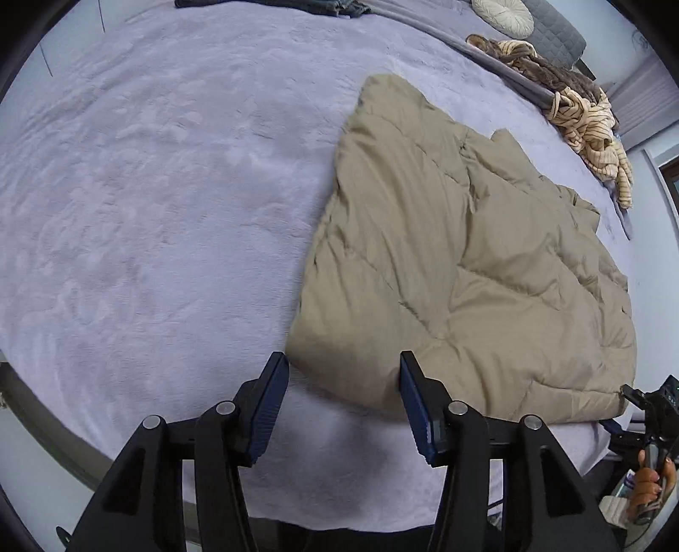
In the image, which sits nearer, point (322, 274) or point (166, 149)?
point (322, 274)

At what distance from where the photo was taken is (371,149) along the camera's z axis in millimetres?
163

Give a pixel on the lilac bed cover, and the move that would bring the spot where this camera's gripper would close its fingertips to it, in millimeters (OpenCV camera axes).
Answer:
[148, 212], offset (-147, -95, 25)

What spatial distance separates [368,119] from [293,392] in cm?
20.0

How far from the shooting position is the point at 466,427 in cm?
6.2

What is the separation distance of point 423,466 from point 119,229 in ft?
0.97

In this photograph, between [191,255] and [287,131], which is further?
[287,131]

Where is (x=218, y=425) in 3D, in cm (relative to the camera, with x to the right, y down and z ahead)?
(-3.5, 3.9, 6.2)

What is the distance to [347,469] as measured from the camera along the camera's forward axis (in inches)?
5.89

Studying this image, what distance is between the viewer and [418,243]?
6.33 inches

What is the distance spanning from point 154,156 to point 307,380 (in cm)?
23.8

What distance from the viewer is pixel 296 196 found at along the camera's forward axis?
0.646 feet

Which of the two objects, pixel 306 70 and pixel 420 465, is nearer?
pixel 420 465

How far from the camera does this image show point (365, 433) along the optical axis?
157 millimetres

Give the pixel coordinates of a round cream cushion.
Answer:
[502, 13]

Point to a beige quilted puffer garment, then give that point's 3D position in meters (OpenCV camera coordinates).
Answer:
(467, 271), at (0.102, -0.015, 0.194)

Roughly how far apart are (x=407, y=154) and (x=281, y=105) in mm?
160

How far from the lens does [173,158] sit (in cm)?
18.0

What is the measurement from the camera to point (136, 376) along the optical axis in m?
0.13

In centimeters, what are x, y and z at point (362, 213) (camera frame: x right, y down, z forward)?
(1.3, -4.6, 15.1)
